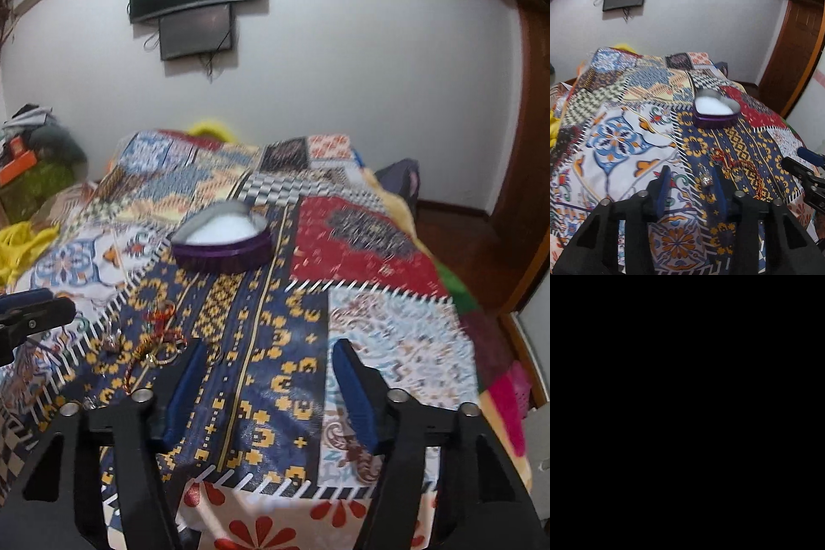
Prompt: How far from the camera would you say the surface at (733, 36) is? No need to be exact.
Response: 1.21 meters from the camera.

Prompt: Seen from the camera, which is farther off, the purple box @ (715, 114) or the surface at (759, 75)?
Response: The surface at (759, 75) is further.

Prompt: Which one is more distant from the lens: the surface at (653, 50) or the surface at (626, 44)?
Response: Probably the surface at (653, 50).

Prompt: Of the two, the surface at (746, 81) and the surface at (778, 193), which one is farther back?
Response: The surface at (746, 81), it's more distant.

